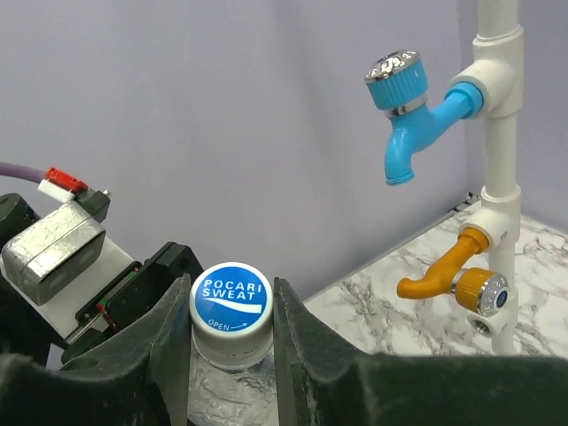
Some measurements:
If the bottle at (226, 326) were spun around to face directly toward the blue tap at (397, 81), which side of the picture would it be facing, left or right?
Right.
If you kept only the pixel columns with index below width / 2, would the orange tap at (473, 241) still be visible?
No.
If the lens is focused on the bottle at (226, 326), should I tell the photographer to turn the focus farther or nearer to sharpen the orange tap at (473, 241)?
Farther.
